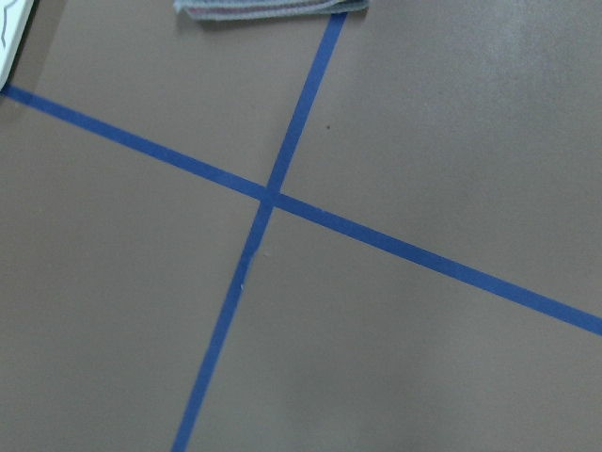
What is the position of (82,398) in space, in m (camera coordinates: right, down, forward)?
(-0.164, 0.131, 0.325)

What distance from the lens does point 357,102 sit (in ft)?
0.928

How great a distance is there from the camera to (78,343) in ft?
1.064

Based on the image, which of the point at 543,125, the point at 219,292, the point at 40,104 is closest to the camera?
the point at 543,125

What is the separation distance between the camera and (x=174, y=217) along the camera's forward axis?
30.8 cm

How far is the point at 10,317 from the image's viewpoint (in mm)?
335

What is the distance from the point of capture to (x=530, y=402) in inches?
10.53

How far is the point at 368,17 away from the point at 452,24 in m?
0.053

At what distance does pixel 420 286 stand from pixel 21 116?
12.56 inches

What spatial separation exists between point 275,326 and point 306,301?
2.8 centimetres

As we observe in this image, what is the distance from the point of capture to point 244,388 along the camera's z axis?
0.301 metres

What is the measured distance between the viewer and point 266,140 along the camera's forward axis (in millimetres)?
295

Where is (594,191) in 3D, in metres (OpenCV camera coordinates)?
(0.175, -0.020, 0.258)

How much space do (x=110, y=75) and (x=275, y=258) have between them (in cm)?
17.9

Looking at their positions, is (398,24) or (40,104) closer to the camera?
(398,24)

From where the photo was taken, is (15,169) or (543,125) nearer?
(543,125)

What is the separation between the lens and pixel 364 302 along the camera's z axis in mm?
285

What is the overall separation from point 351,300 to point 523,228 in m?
0.116

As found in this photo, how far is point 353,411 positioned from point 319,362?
0.128 ft

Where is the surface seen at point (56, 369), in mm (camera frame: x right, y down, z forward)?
(-185, 110, 328)

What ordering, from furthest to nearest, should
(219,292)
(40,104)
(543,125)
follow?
(40,104) > (219,292) > (543,125)

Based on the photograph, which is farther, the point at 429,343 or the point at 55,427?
the point at 55,427

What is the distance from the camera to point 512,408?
0.884 ft
